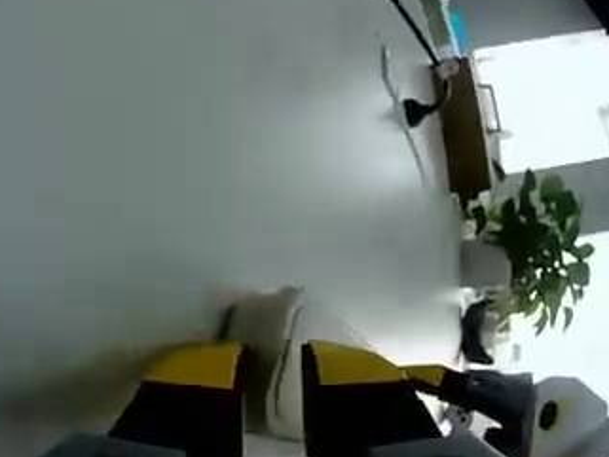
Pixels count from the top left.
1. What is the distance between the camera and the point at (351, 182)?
28.9 cm
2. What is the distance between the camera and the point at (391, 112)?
41.9 cm
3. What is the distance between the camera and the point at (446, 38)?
288.9 cm
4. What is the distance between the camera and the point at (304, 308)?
14.3 cm
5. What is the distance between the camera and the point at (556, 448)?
21.0 cm
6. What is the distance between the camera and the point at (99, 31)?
10.2 cm
